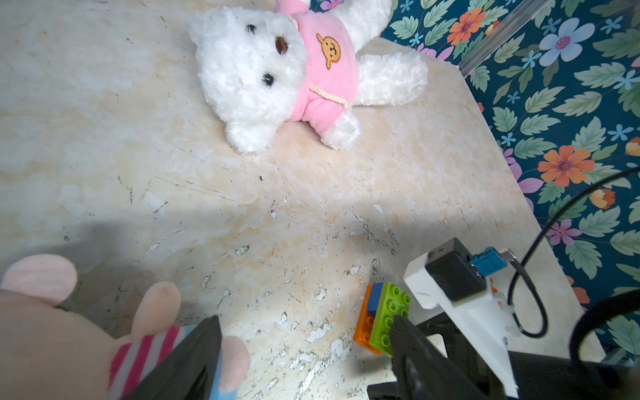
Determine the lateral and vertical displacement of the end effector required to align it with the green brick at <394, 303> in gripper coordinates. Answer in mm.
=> It's 87 mm right and 100 mm down.
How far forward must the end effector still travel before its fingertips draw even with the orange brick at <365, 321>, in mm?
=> 99 mm forward.
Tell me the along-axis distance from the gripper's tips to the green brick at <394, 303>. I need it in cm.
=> 9.6 cm more.
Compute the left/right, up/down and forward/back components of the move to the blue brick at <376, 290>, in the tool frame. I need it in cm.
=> You'd move 7.5 cm right, 10.7 cm down and 11.7 cm forward.
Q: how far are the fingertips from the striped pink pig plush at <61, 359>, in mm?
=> Around 129 mm, I'd say.
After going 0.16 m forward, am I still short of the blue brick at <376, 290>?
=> No.
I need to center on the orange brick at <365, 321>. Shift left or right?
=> Going by the photo, right.
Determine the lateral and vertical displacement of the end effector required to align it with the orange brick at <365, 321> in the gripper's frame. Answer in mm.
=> It's 61 mm right and 130 mm down.
